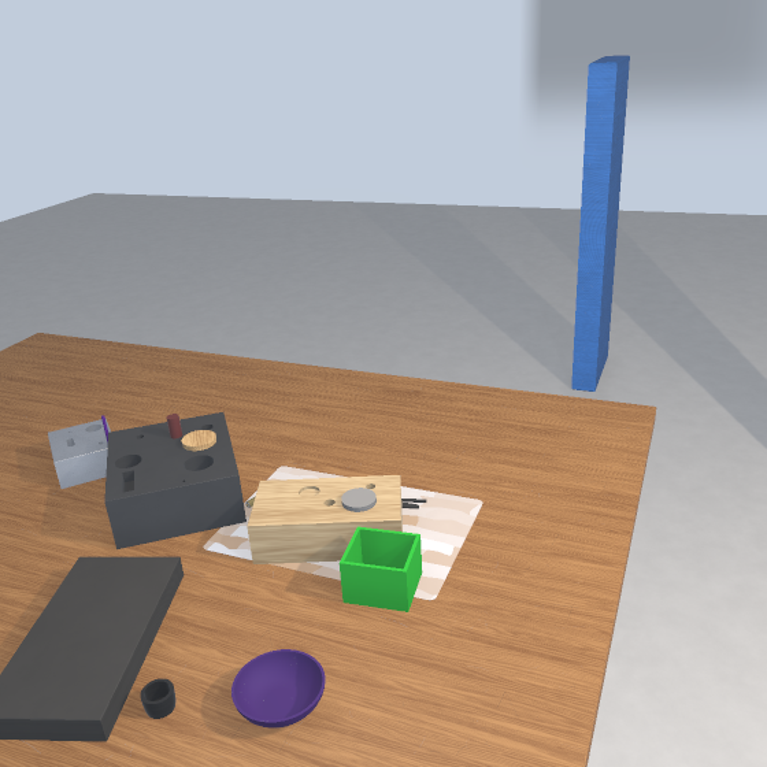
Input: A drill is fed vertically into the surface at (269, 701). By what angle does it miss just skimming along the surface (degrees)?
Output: 90
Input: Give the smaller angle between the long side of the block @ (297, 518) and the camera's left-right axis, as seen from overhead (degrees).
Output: 1
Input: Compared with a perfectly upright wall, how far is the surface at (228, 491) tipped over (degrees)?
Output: 0
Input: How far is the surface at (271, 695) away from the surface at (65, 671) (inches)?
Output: 9
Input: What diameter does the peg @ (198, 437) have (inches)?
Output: 2
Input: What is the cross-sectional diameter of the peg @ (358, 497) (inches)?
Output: 2
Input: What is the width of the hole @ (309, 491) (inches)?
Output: 1
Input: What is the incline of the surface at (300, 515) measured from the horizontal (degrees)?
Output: 0
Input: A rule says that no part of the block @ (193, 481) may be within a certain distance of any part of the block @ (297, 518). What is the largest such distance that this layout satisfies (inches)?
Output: 1
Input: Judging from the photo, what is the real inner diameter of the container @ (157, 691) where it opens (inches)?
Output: 1
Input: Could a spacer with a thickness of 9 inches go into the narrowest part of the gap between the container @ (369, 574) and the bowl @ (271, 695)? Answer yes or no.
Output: No.
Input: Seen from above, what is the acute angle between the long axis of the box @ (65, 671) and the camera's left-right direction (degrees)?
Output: 86
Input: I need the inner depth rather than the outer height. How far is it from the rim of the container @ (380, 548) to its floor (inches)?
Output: 2
